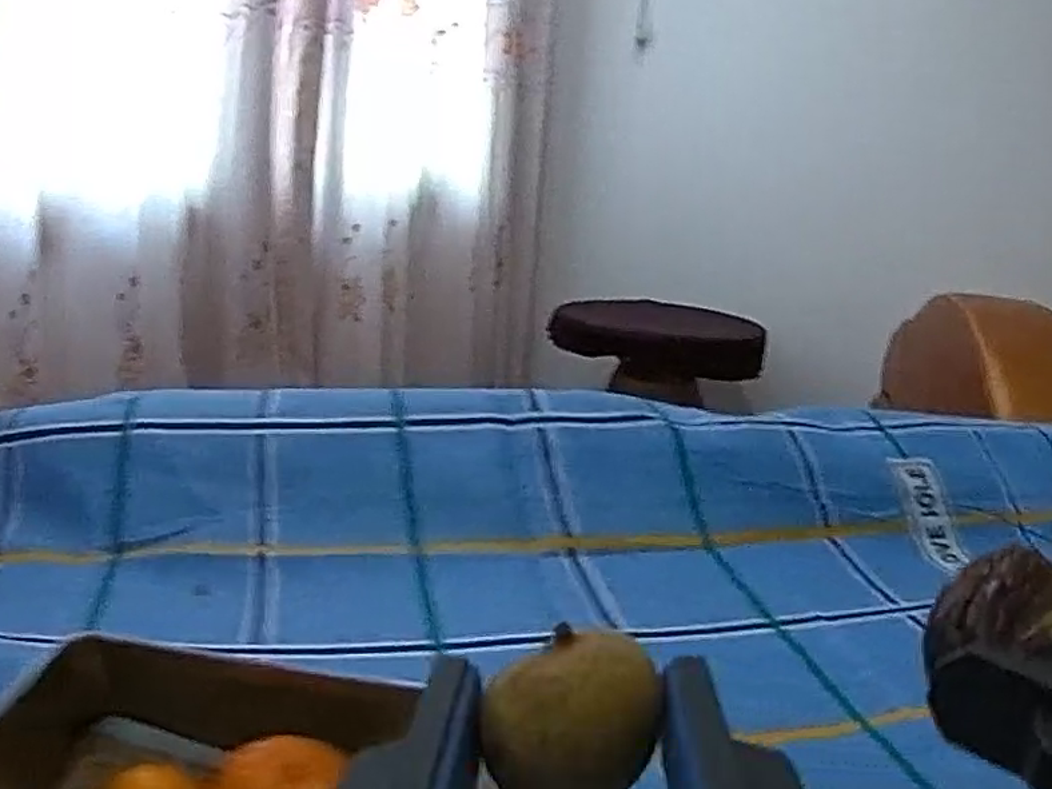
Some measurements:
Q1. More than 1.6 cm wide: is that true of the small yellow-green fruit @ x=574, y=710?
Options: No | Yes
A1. Yes

